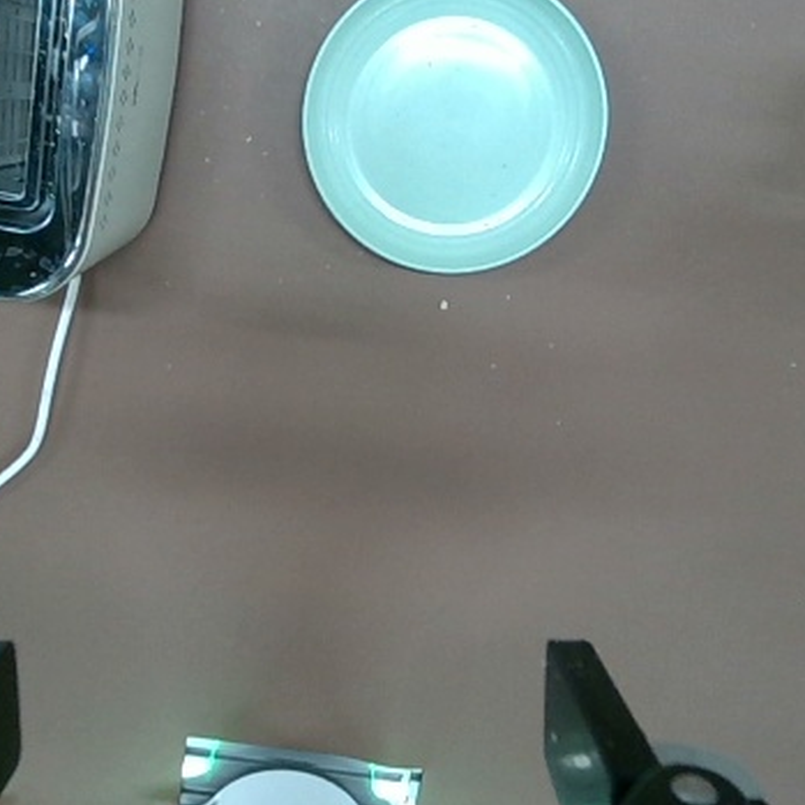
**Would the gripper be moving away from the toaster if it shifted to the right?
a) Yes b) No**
a)

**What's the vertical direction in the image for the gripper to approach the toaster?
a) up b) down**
a)

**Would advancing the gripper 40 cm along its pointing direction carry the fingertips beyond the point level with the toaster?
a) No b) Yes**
b)

